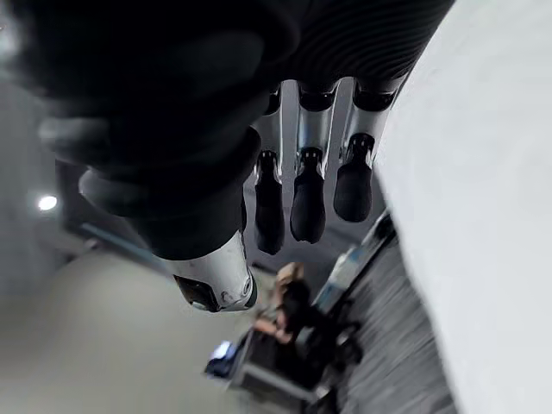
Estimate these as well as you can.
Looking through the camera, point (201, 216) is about 7.5 cm away.
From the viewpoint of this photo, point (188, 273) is 10.2 cm away.
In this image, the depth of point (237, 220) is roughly 8.9 cm.
